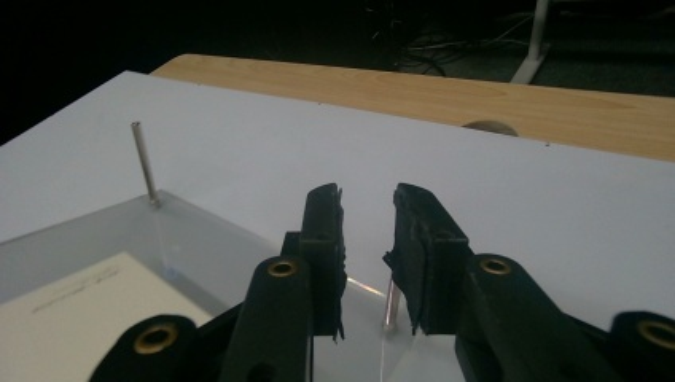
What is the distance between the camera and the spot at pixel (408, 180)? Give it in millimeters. 245 mm
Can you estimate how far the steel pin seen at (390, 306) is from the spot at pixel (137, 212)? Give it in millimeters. 228 mm
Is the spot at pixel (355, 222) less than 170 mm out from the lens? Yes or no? no
